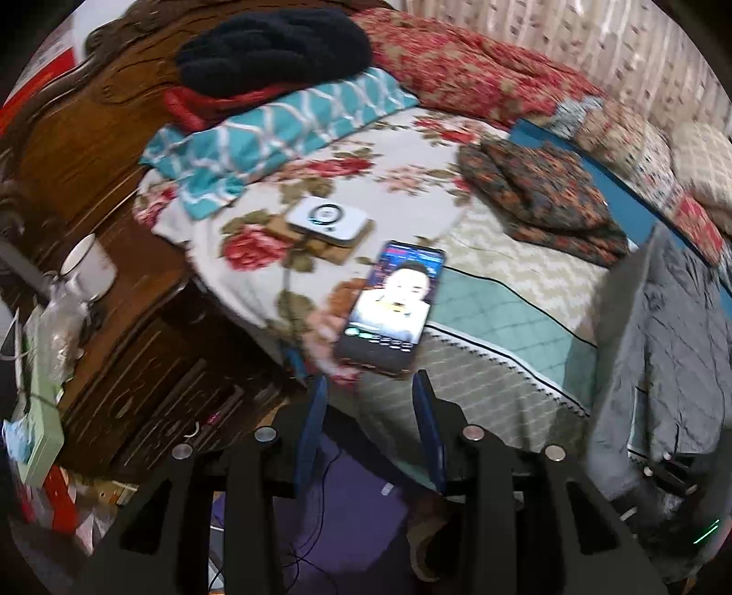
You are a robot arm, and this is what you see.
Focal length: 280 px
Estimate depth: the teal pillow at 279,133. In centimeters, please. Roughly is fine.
40
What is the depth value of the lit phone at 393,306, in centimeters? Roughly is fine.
26
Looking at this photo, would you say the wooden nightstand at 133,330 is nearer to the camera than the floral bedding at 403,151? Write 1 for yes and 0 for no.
1
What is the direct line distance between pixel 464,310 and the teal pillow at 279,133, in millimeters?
413
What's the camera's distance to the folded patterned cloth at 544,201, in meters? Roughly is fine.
0.27
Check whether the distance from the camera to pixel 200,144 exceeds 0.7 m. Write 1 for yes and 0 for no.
0
